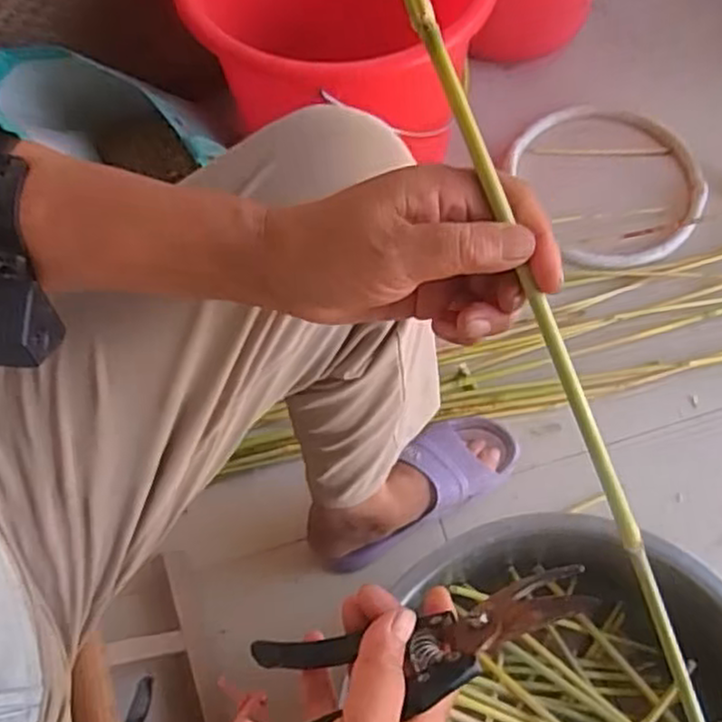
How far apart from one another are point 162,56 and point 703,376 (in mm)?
768

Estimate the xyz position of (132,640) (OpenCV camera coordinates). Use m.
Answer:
(-0.216, 0.272, 0.687)

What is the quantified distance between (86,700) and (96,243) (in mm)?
295

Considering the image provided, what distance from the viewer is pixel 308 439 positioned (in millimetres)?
585

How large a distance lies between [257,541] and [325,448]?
10.32 inches

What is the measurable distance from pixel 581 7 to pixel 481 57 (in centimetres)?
15.1

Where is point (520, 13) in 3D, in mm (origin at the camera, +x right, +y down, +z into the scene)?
(222, -464, 1024)

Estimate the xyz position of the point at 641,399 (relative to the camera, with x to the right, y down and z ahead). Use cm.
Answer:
(33.3, 5.1, 83.1)

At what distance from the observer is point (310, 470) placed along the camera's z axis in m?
0.624

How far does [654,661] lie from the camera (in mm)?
663

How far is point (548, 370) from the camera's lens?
0.849 metres

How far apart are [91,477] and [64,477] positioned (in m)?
0.014

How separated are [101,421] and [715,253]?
80.8 centimetres

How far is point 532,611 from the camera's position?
0.327 metres

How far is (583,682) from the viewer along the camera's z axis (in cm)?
65.9

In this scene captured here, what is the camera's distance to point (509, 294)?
0.317m

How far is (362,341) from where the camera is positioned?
45.3cm

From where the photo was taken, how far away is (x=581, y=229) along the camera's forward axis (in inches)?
37.13
